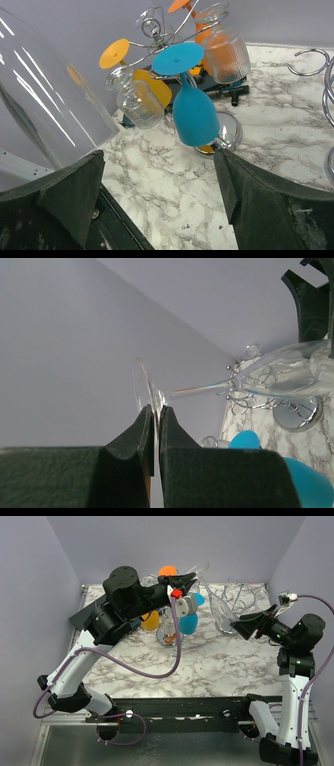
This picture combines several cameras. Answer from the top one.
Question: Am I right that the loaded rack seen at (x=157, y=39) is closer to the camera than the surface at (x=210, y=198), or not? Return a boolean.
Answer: true

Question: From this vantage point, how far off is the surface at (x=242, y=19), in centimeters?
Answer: 69.9cm

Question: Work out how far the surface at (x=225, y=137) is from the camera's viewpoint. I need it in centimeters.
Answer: 56.3cm

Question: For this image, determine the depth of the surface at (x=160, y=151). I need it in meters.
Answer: 0.663m

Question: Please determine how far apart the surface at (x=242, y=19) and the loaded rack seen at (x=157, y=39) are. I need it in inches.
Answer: 19.1in

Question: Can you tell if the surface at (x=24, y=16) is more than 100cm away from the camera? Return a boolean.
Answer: false

